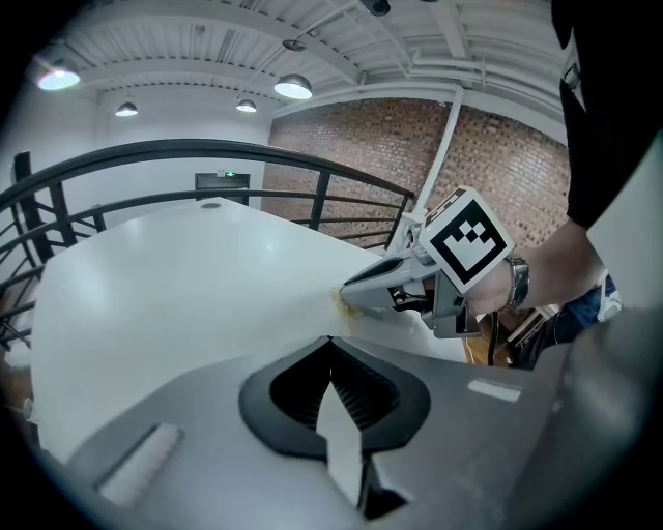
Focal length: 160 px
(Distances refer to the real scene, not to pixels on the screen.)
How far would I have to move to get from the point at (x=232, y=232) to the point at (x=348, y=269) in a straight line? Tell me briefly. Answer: approx 27.3 centimeters
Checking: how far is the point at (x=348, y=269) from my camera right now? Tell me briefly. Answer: 30.9 centimeters.
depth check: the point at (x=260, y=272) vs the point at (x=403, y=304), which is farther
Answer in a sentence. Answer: The point at (x=260, y=272) is the farther one.
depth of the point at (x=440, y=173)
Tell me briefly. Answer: Around 160.1 centimeters.
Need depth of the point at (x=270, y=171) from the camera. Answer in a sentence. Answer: The point at (x=270, y=171) sits about 447.0 centimeters away.
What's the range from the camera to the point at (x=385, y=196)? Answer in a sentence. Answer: Its depth is about 228.3 centimeters.
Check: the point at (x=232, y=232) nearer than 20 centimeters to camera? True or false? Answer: false
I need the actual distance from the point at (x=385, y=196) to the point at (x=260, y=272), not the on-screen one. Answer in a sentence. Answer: The distance is about 249.8 centimeters.
